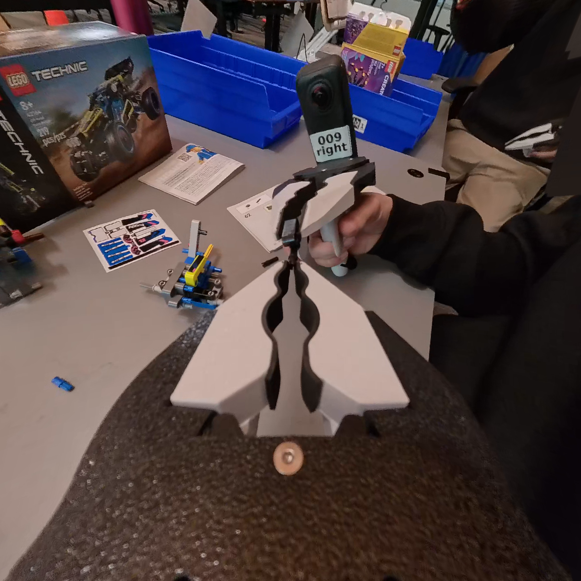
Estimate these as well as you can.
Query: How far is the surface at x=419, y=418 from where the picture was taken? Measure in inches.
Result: 2.4
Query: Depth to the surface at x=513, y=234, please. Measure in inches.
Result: 12.1
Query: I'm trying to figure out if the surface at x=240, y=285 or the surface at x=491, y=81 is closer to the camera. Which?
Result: surface at x=240, y=285
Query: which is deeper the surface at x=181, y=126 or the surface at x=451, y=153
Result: surface at x=451, y=153
